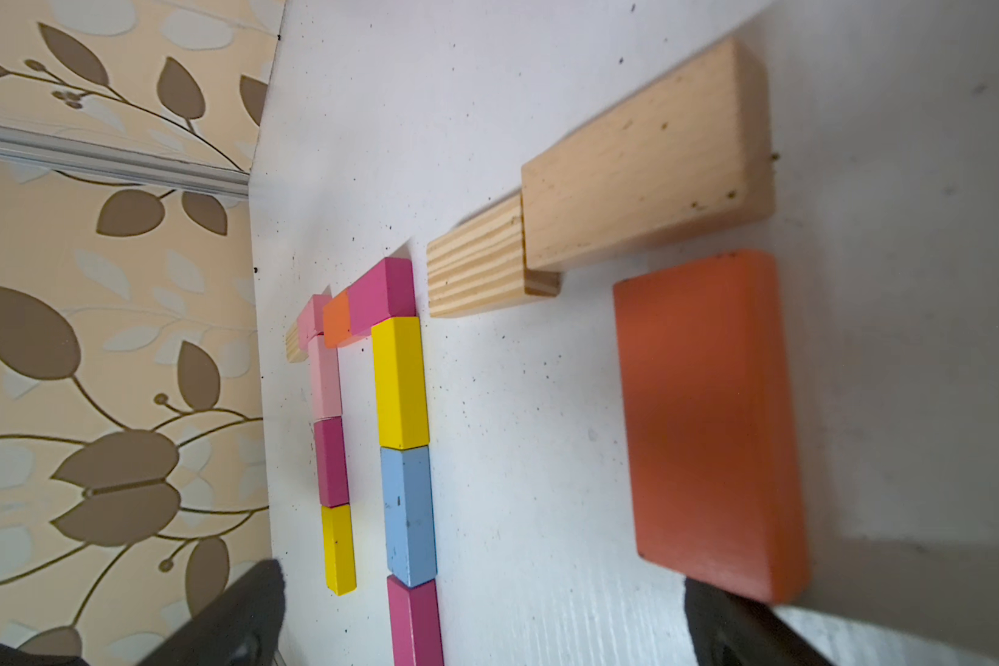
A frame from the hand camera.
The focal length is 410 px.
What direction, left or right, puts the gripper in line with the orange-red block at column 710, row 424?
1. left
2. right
2
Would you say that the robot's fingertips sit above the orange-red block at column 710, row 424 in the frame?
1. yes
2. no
2
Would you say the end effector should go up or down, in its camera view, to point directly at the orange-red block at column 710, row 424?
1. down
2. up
2
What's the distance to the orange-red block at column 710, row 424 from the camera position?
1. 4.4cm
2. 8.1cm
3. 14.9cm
2
